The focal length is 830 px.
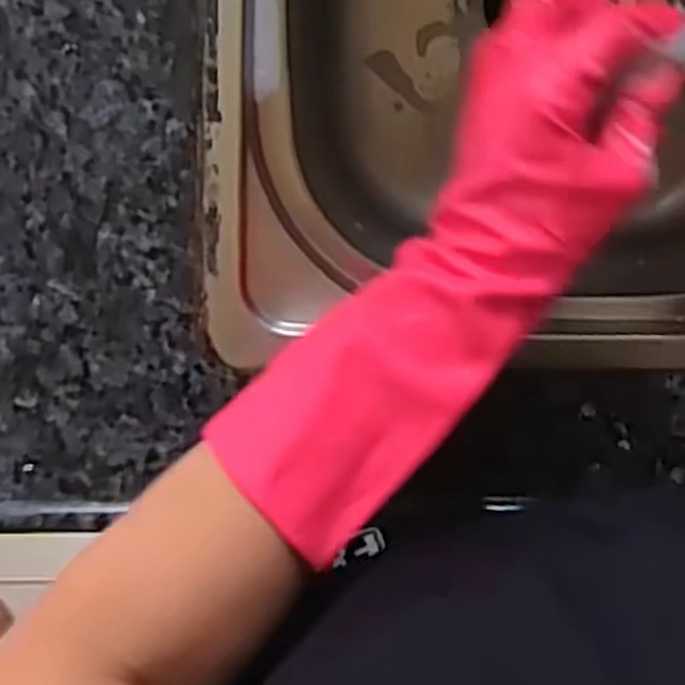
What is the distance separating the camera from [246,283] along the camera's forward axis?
16.04 inches

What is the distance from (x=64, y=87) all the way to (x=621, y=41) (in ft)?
0.836

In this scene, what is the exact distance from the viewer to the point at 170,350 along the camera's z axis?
419 mm

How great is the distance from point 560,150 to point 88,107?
0.227 metres

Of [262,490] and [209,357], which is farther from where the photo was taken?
[209,357]

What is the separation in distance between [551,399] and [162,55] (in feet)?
0.808

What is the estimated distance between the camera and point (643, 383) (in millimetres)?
404

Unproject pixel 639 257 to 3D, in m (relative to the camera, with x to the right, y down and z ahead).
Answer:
(0.178, -0.050, 0.481)

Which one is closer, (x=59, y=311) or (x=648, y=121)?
(x=648, y=121)

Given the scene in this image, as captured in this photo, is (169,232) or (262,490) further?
(169,232)

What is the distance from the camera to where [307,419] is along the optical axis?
314mm

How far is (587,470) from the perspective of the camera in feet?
1.363

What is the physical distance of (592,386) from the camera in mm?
406

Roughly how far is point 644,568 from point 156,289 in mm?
253

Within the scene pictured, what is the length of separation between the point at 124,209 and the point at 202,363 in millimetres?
81

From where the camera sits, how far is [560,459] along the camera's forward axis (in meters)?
0.415

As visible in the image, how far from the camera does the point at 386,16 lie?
543 mm

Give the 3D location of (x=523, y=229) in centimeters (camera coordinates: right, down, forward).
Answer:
(6.7, -4.1, 30.0)

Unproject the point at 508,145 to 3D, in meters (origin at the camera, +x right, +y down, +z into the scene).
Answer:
(0.061, -0.073, 0.298)

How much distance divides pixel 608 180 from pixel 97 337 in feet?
0.825

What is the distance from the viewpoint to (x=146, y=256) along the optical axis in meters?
0.409
